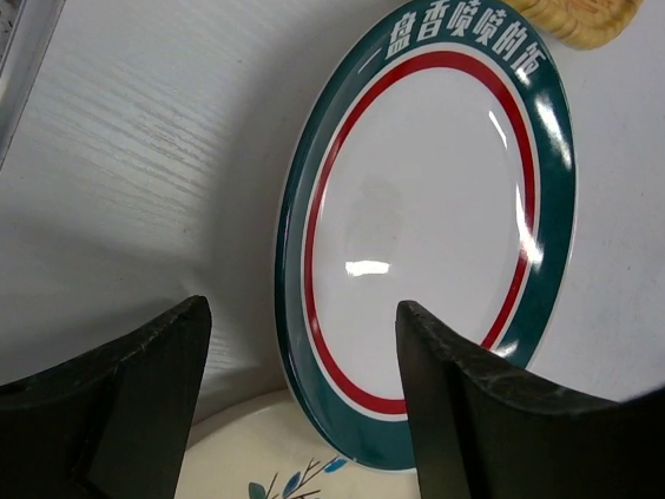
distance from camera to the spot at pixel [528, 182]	24.9 centimeters
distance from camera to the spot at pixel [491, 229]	24.1 centimeters
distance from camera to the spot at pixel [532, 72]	21.7 centimeters
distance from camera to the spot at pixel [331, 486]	20.8 centimeters
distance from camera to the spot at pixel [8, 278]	12.1 centimeters
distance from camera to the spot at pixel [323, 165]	15.4 centimeters
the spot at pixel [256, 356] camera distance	17.6 centimeters
